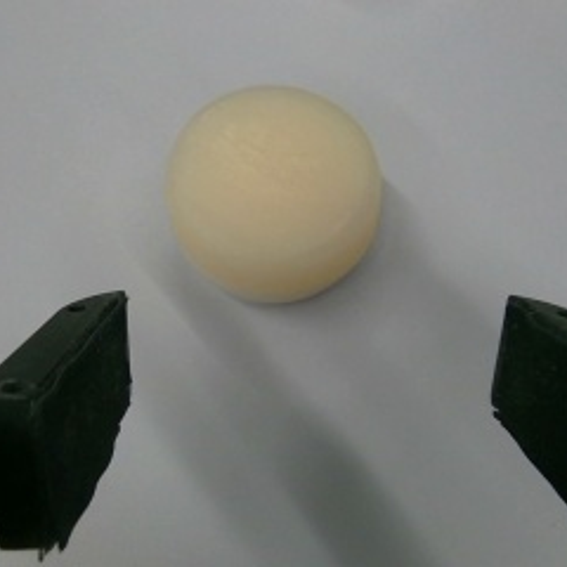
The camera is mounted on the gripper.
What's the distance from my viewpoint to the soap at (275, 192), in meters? 0.149m
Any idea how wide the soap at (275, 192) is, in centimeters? 6.5cm
